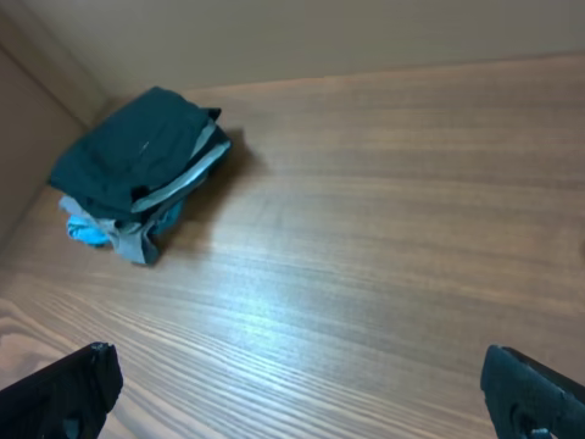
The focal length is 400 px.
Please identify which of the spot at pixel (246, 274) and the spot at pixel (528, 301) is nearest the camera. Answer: The spot at pixel (528, 301).
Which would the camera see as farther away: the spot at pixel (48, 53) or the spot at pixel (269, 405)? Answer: The spot at pixel (48, 53).
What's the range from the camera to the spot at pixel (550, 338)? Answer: 370 millimeters.
